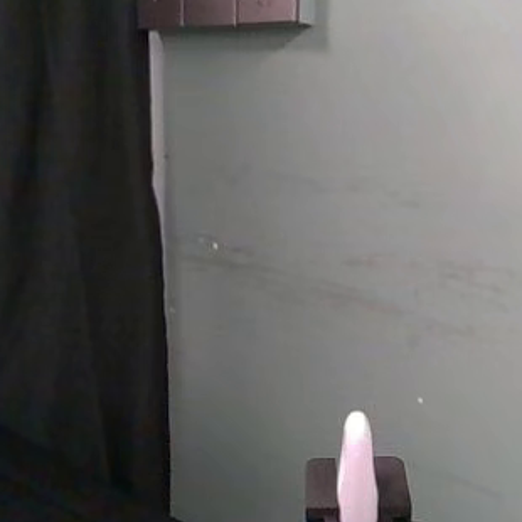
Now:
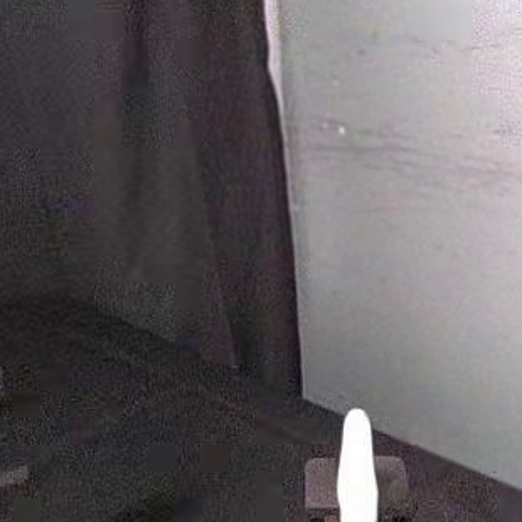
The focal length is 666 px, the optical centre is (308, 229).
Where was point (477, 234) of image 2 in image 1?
[328, 349]
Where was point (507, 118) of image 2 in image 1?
[355, 252]
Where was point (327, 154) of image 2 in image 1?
[201, 265]
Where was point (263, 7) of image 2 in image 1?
[150, 131]
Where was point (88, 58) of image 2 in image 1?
out of view
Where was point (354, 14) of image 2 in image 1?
[230, 147]
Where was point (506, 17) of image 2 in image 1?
[354, 168]
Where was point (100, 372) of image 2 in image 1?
out of view
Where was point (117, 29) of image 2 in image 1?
[9, 144]
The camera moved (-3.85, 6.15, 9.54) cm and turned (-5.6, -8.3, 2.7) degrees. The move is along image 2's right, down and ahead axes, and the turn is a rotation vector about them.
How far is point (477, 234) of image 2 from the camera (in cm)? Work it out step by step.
Match in image 1: (328, 349)
Lens distortion: small
With the camera's turn undone = (328, 349) rotated by (5.6, 8.3, -2.7) degrees = (429, 281)
Parallax in x = 429 - 477 = -48 px
Pixels from centre = 429 - 308 = 121 px
Depth = (focal length * move right - pixels from centre * move ahead) / parallax = (666 * (-3.85) - 121 * 9.54) / (-48) = (-2564.1 - 1154.34) / (-48) = -3718.44 / (-48) = 77.5 cm
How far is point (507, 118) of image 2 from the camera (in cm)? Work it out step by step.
Match in image 1: (355, 252)
Lens distortion: small
With the camera's turn undone = (355, 252) rotated by (5.6, 8.3, -2.7) degrees = (453, 182)
Parallax in y = 182 - 118 = 64 px
Pixels from centre = 182 - 229 = -47 px
Depth = (focal length * move down - pixels from centre * move ahead) / parallax = (666 * 6.15 - (-47) * 9.54) / 64 = (4095.9 - (-448.38)) / 64 = 4544.28 / 64 = 71.0 cm
